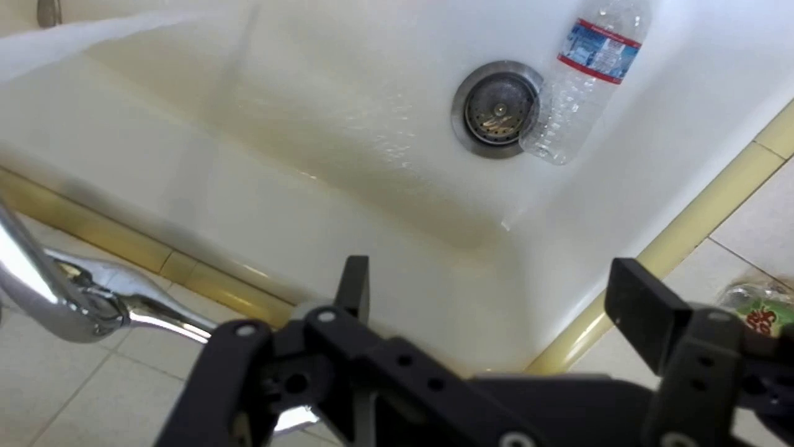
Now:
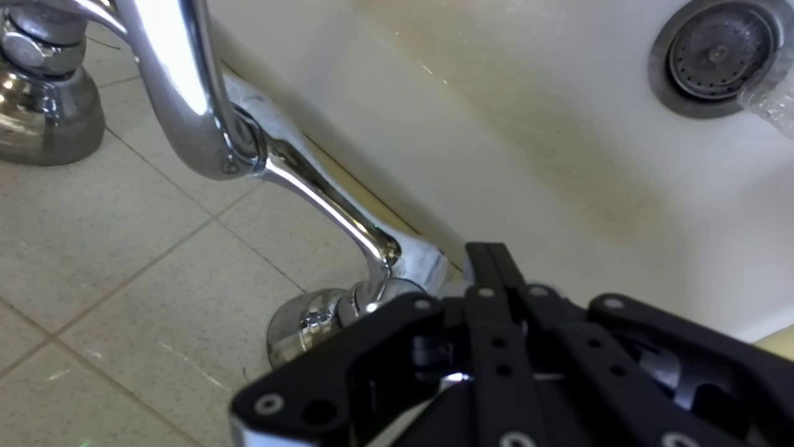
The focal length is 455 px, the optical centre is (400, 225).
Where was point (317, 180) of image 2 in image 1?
[175, 315]
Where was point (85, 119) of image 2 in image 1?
out of view
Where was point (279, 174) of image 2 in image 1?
[142, 320]
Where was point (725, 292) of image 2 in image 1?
[548, 289]
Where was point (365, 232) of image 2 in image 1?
hidden
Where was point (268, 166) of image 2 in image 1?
[132, 317]
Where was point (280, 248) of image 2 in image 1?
[176, 358]
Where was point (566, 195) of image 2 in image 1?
[427, 236]
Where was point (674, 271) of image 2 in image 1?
[517, 279]
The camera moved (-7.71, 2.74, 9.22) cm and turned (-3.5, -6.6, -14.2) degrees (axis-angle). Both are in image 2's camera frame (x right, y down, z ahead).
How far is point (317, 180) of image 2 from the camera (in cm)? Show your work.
Same point in image 1: (175, 315)
Lens distortion: small
Without the rotation = (175, 315) rotated by (3.5, 6.6, 14.2) degrees = (227, 235)
Parallax in x = 227 − 317 = -90 px
Pixels from centre = 227 − 400 = -173 px
Depth = (focal length × move right − pixels from centre × move ahead) ÷ parallax = (455 × (-7.71) − (-173) × 9.22) ÷ (-90) = (-3508.05 − (-1595.06)) ÷ (-90) = -1912.99 ÷ (-90) = 21.3 cm
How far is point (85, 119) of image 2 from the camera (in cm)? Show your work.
Same point in image 1: out of view, so can't triangulate
Estimated depth ≈ 24.8 cm
